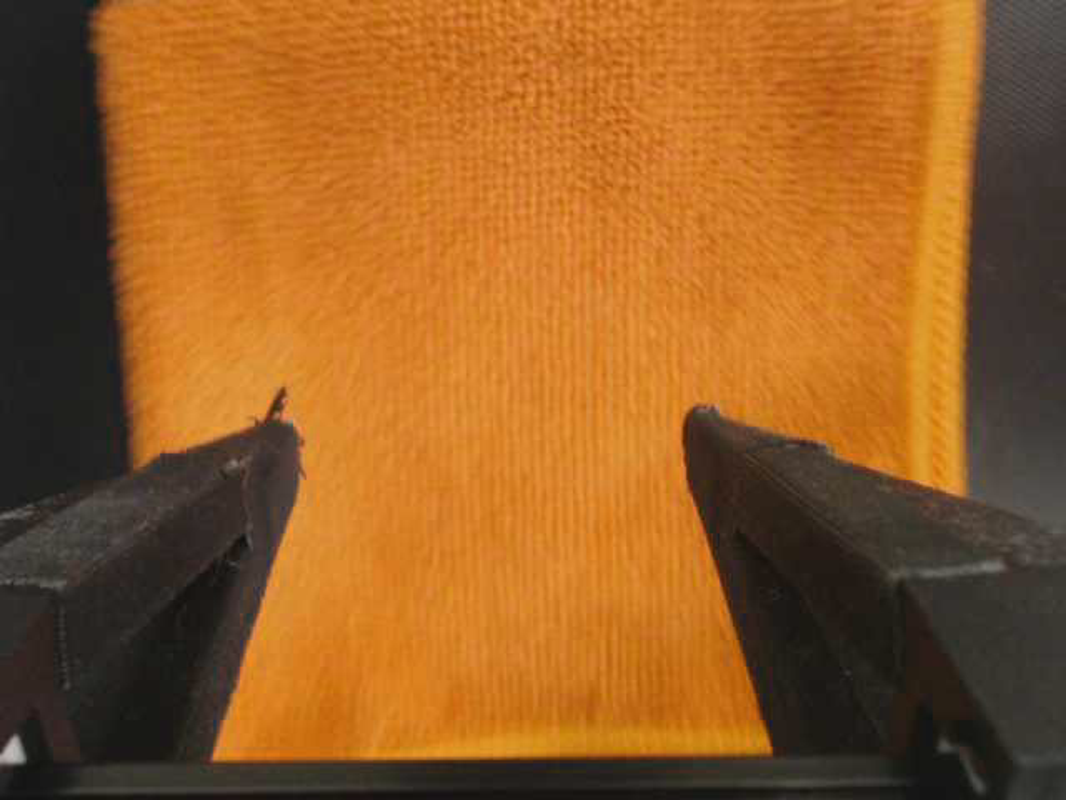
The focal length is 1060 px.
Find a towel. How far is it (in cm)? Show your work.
Pixel: (517, 250)
Opposite edges: (129, 380), (961, 380)
Span in pixels = 961 - 129 = 832 px
Real span ≈ 15.4 cm
Distance = focal length · real span / span in pixels = 1060 · 15.4 / 832 = 19.6 cm
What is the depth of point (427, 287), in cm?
19.1
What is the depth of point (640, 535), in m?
0.196
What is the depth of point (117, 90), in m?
0.190
